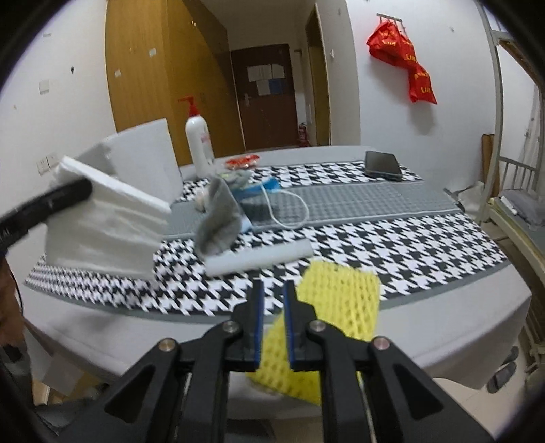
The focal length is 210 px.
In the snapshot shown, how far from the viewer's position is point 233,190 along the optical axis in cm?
24.8

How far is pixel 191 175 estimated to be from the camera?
0.497 meters

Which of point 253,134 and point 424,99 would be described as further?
point 253,134

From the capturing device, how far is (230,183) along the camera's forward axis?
9.24 inches

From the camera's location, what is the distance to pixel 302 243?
21.0 cm

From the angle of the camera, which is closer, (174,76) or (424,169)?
(174,76)

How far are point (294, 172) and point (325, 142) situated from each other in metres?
2.600

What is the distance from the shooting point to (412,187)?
311 mm

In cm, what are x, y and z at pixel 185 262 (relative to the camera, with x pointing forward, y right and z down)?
(22.2, -10.0, 3.5)

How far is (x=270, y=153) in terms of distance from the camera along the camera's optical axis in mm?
557

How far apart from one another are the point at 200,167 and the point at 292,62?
12.292 ft

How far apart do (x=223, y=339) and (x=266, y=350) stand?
67mm

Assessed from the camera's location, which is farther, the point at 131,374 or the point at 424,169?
the point at 424,169

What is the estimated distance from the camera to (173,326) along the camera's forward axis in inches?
6.04

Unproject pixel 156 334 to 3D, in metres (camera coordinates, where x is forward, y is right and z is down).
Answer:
(0.146, -0.103, 0.090)

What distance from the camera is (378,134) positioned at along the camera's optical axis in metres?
1.174

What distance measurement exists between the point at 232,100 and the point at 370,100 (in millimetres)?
2652
